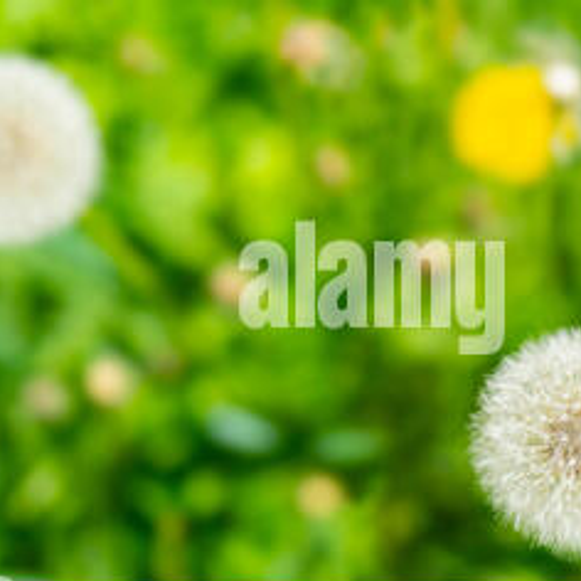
Q: Check whether the width of the yellow flower is under 2 inches. Write 1 for yes and 0 for no.
A: 1
